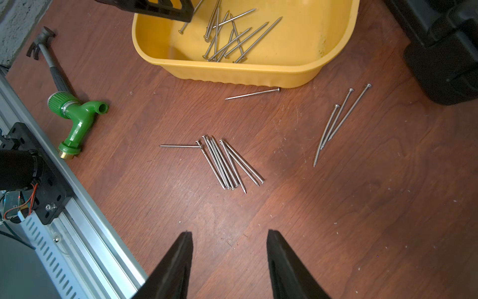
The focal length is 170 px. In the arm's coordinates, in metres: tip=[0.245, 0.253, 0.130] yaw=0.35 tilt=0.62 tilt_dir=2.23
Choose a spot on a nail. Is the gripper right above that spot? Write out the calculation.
Nail: at (337, 106)
Spot straight below the gripper: (251, 202)
Gap right in the image ≈ 0.102 m
Gap up in the image ≈ 0.108 m
Image right, in the arm's axes = (cos(yaw), sin(yaw)) = (cos(0.35), sin(0.35)) = (0.939, 0.343)
Image up, in the arm's axes = (-sin(yaw), cos(yaw)) = (-0.343, 0.939)
Move = gap right × image right + gap up × image up = 0.102 × (0.939, 0.343) + 0.108 × (-0.343, 0.939) = (0.059, 0.136) m
Goal = tip + move = (0.245, 0.253) + (0.059, 0.136) = (0.304, 0.389) m
Length of the move = √(0.059² + 0.136²) = 0.148 m
Lined up (within 0.02 m)? 0.148 ≥ 0.02, so no
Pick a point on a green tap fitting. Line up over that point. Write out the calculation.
Green tap fitting: at (63, 104)
Spot straight below the gripper: (251, 202)
Gap right in the image ≈ -0.303 m
Gap up in the image ≈ 0.133 m
Image right, in the arm's axes = (cos(yaw), sin(yaw)) = (cos(0.35), sin(0.35)) = (0.939, 0.343)
Image up, in the arm's axes = (-sin(yaw), cos(yaw)) = (-0.343, 0.939)
Move = gap right × image right + gap up × image up = -0.303 × (0.939, 0.343) + 0.133 × (-0.343, 0.939) = (-0.330, 0.021) m
Goal = tip + move = (0.245, 0.253) + (-0.330, 0.021) = (-0.085, 0.274) m
Length of the move = √((-0.330)² + 0.021²) = 0.331 m
Already lined up (within 0.02 m)? 0.331 ≥ 0.02, so no
